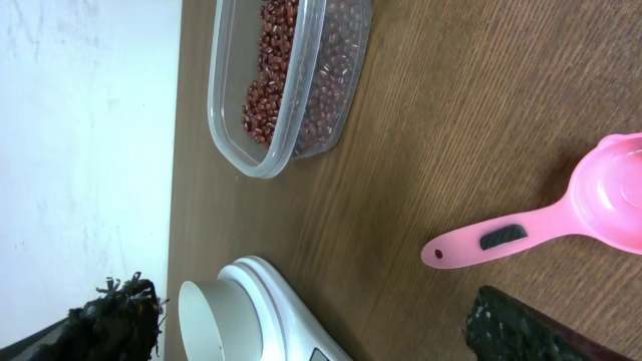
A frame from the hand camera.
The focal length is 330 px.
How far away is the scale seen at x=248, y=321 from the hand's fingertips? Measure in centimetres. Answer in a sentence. The gap between the jaw tips and the scale seen at x=248, y=321 is about 25.2 cm.
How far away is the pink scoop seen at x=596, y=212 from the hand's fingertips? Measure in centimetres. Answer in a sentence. The gap between the jaw tips and the pink scoop seen at x=596, y=212 is about 12.8 cm.
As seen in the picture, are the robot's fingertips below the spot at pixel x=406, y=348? No.
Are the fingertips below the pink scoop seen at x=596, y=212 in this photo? Yes.
